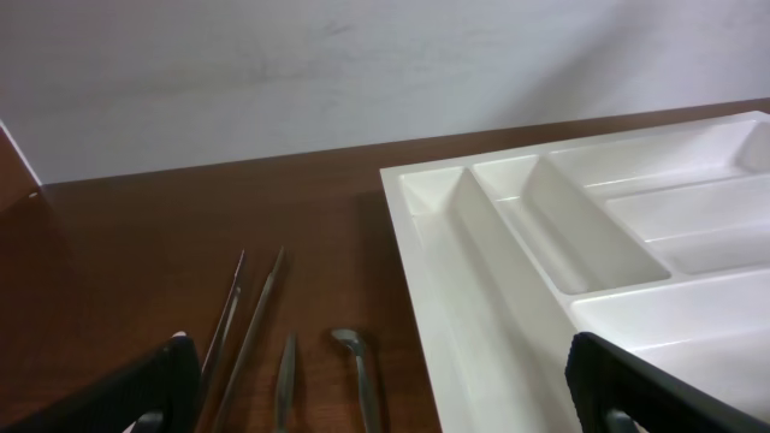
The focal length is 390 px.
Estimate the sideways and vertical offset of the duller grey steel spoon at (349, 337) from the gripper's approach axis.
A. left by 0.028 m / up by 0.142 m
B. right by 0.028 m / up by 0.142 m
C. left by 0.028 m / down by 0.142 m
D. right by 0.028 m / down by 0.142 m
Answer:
C
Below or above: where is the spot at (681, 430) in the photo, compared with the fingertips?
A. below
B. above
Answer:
A
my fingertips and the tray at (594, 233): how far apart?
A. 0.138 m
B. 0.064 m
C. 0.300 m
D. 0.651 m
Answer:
C
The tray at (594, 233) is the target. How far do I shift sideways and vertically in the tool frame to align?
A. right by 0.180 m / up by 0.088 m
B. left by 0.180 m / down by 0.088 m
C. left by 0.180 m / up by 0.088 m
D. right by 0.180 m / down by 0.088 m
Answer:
D
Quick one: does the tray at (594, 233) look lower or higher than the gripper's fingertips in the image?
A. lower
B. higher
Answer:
B
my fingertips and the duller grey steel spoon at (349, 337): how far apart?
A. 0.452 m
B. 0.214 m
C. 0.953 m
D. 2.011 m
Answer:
B
